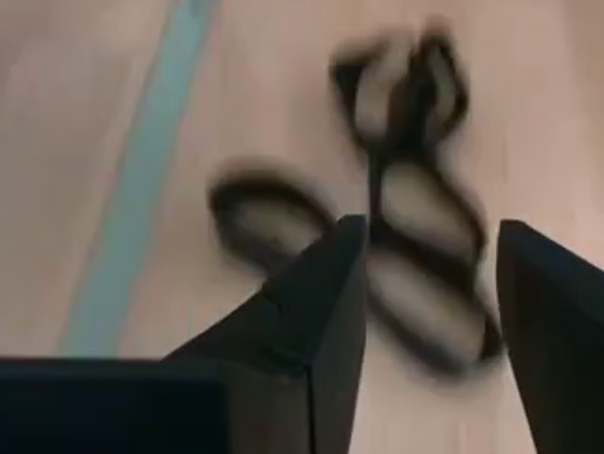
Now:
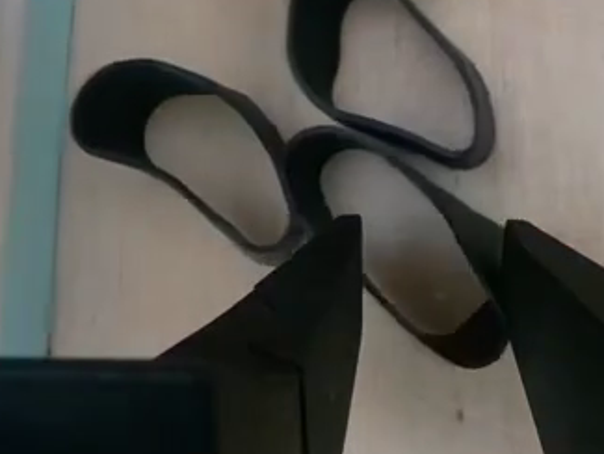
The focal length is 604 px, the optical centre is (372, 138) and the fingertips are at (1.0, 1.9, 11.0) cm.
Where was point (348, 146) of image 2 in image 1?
[387, 247]
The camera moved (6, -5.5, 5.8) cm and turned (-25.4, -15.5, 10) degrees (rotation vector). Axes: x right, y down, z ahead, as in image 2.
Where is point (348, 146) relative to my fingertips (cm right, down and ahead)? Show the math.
Match in image 1: (387, 247)
Lens distortion: small
With the camera's turn undone = (387, 247) rotated by (25.4, 15.5, -10) degrees = (556, -48)
Disparity in x = 556 - 348 = 208 px
Pixels from centre = 556 - 372 = 184 px
Depth = (focal length × move right - pixels from centre × move ahead) / disparity = (604 × 6 - 184 × 5.8) / 208 = (3624 - 1067.2) / 208 = 2556.8 / 208 = 12.3 cm
Right of the camera = (x - centre x) × depth / focal length = (348 - 372) × 12.3 / 604 = -0.5 cm
Down from the camera = (y - centre y) × depth / focal length = (146 - 138) × 12.3 / 604 = 0.2 cm
From the fingertips = (right, down, depth) - fingertips = (-0.5, 0.2, 12.3) - (1.0, 1.9, 11.0) = (-1.5, -1.7, 1.3) cm
Would closing now pinch that exact spot? no
